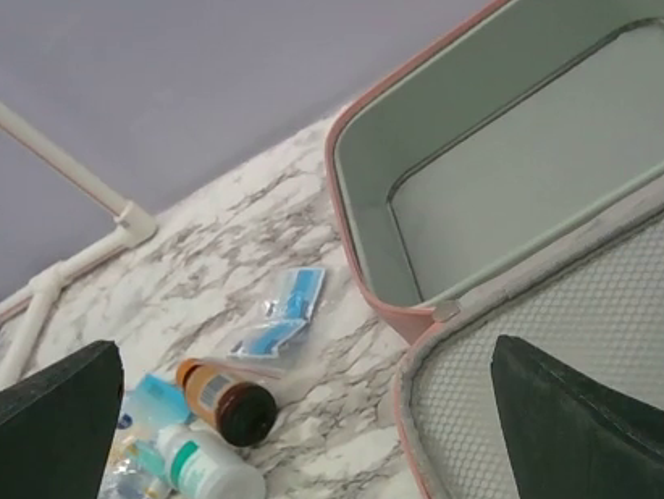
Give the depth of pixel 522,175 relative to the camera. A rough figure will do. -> About 44 centimeters
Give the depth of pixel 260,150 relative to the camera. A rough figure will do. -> About 76 centimeters
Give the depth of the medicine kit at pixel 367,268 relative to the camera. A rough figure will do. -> About 37 centimeters
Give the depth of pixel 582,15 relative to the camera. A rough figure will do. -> About 46 centimeters
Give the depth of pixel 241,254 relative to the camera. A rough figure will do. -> About 63 centimeters
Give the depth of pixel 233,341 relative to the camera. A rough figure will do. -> About 55 centimeters
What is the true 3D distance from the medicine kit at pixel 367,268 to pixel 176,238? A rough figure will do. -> About 43 centimeters
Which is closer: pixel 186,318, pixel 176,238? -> Pixel 186,318
